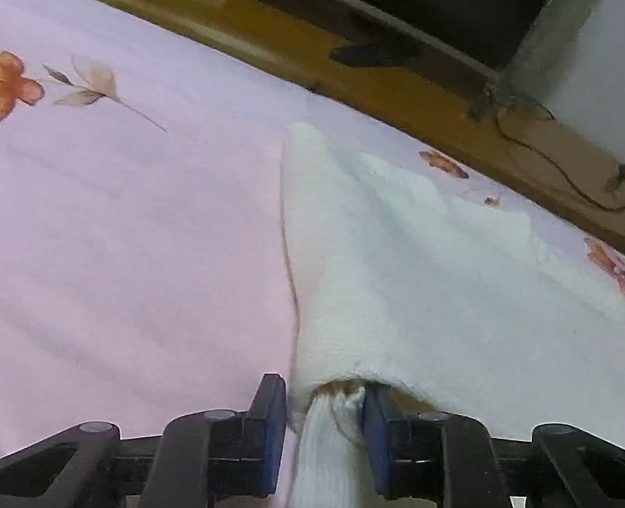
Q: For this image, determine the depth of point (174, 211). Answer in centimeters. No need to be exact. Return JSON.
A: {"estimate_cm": 19}
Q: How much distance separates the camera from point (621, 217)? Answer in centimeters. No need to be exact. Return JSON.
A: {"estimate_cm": 73}
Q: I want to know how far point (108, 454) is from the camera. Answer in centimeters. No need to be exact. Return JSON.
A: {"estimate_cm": 9}
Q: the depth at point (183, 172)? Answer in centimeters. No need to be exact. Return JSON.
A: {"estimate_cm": 21}
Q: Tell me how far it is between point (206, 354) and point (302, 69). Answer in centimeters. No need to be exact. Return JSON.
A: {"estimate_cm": 51}
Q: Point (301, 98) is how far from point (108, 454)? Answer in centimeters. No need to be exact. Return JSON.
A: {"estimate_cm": 26}
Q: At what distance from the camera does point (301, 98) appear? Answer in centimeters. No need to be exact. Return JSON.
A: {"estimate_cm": 32}
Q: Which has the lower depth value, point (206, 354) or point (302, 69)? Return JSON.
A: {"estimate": "point (206, 354)"}
